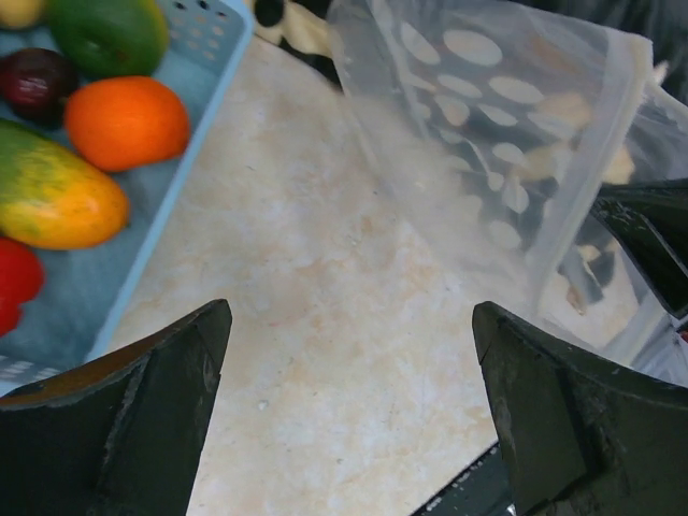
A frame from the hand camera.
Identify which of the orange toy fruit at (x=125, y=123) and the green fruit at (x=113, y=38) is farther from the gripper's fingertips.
the green fruit

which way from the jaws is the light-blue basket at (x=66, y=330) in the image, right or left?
left

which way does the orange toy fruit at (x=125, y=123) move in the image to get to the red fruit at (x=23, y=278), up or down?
down

